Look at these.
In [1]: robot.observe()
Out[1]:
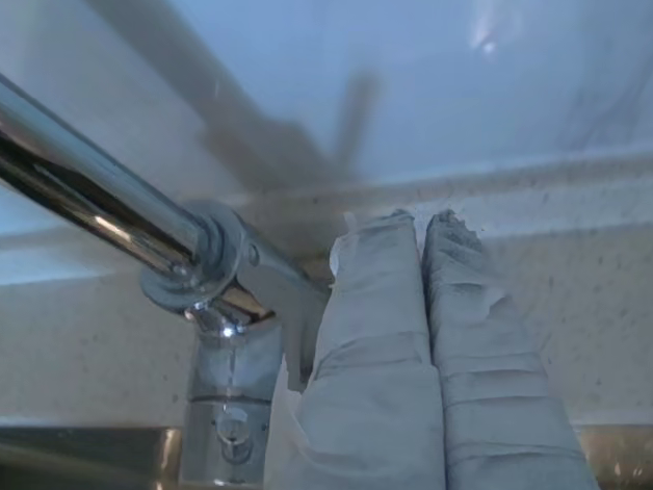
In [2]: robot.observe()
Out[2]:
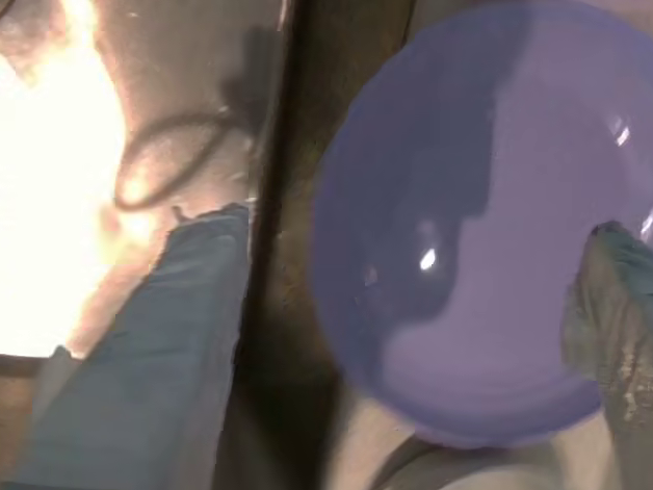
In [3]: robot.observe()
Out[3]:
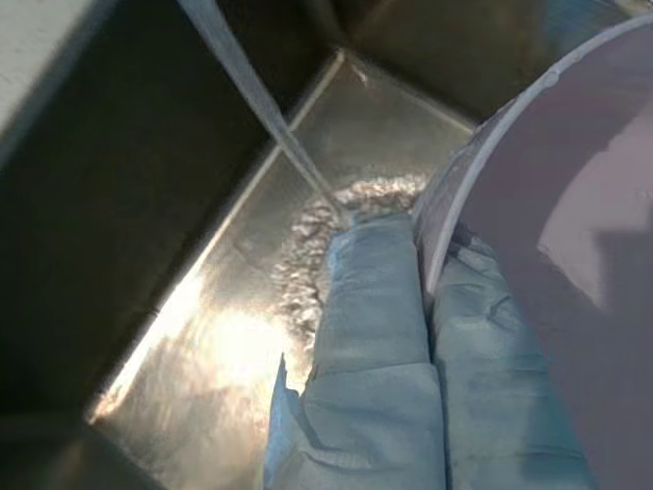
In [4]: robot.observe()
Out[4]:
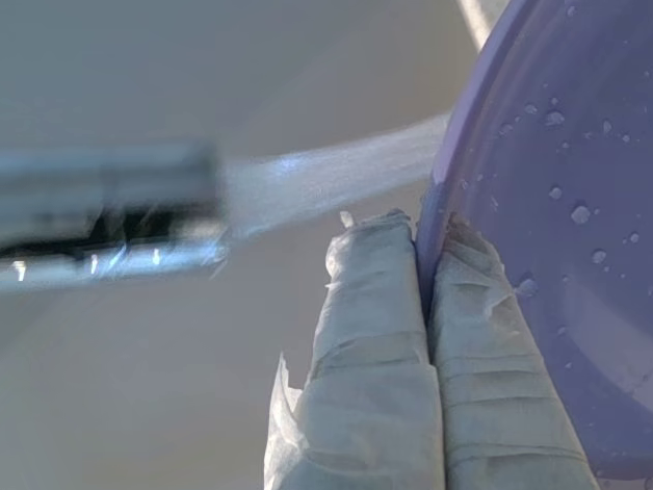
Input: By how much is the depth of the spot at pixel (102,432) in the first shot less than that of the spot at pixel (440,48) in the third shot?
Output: 75 mm
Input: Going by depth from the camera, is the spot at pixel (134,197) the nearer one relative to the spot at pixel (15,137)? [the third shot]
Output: no
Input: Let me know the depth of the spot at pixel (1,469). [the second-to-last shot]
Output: 442 mm
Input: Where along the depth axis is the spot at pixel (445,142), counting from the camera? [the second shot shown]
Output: 307 mm
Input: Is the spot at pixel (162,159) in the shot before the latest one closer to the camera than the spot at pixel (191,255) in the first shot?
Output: no
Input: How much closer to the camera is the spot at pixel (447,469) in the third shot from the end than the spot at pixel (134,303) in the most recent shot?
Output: 137 mm
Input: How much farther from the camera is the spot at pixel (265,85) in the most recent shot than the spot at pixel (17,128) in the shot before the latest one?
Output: 113 mm
